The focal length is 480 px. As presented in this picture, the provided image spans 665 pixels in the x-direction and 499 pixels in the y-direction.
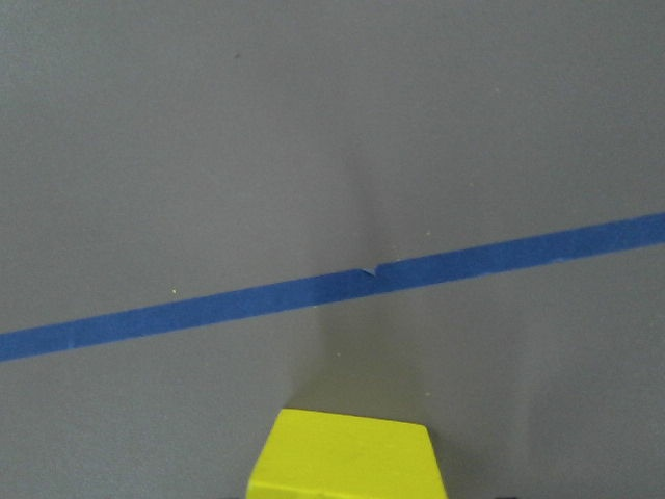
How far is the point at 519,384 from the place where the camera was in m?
0.162

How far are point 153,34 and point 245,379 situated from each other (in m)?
0.120

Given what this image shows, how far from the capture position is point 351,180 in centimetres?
16.0

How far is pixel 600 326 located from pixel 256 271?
0.381 feet

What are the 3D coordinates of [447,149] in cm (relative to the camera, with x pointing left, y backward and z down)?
(-3.8, -15.8, -3.4)

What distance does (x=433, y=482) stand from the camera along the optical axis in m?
0.129

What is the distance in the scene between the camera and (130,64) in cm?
16.1

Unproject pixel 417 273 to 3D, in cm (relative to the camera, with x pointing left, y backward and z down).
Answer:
(-2.8, -16.1, 0.7)

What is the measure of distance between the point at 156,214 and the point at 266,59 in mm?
64

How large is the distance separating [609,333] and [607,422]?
31mm

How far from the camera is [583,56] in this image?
6.04 inches

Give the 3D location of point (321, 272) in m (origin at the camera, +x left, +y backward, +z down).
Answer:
(0.004, -0.163, 0.007)

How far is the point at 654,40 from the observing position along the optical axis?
152 mm

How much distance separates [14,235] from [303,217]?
0.102 metres

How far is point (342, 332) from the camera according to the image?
164 mm

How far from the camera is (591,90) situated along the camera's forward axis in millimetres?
154

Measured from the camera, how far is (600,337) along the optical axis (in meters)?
0.160

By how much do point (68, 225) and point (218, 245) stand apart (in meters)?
0.053
